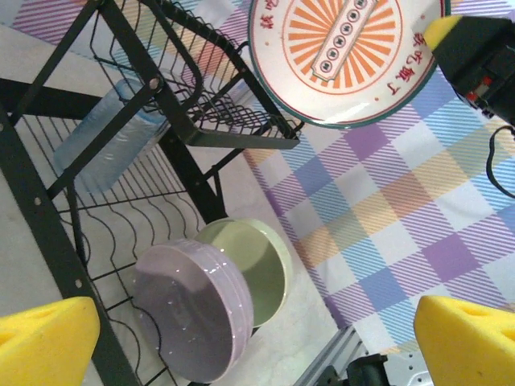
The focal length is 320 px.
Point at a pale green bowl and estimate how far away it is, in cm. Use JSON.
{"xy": [247, 240], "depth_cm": 46.9}
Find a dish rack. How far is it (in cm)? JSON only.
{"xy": [92, 236], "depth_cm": 38.2}
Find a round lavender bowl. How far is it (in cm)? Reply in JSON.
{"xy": [191, 293], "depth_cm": 38.4}
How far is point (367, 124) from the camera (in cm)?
33.5
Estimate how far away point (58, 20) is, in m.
0.550
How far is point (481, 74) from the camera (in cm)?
26.4
